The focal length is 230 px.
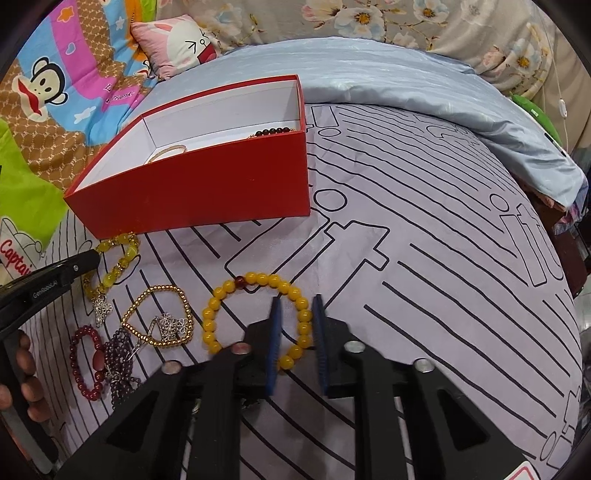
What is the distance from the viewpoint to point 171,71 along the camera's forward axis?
0.572 metres

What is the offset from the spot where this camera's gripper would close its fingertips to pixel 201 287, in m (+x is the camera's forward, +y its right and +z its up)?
(0.009, -0.063, 0.011)

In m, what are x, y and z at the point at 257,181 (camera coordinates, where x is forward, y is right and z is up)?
(0.136, -0.024, 0.041)

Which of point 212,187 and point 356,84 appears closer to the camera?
point 212,187

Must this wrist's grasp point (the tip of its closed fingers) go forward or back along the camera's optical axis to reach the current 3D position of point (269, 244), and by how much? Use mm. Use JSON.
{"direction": "forward", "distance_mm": 23}

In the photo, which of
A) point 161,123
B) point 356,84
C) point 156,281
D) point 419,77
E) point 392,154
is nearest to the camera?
point 156,281

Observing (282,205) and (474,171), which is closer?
(282,205)

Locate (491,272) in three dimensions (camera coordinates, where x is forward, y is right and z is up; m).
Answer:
(0.120, 0.139, -0.017)

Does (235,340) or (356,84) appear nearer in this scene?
(235,340)

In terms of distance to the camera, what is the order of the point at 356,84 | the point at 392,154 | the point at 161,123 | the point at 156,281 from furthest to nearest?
the point at 356,84 → the point at 161,123 → the point at 392,154 → the point at 156,281

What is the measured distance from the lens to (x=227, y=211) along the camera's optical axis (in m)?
0.156

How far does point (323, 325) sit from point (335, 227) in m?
0.080

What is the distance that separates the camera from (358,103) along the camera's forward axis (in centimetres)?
28.8

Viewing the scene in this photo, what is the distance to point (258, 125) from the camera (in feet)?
0.872

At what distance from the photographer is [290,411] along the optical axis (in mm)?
94

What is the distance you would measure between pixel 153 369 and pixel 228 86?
11.75 inches

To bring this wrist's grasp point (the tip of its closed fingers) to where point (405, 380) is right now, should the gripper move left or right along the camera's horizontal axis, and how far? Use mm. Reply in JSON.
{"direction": "right", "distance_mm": 36}

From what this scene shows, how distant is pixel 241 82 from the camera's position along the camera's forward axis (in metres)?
0.220

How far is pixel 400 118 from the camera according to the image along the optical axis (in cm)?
25.9

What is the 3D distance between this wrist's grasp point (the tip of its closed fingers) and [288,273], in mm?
25

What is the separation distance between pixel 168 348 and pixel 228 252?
0.077 meters

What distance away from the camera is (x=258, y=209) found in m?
0.156

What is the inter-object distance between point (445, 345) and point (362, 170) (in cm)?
15.6

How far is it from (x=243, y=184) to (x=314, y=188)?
0.065 metres

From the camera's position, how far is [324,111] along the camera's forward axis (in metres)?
0.277

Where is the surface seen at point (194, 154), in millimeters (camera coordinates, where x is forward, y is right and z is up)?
(114, -59, 54)

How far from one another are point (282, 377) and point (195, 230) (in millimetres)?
123
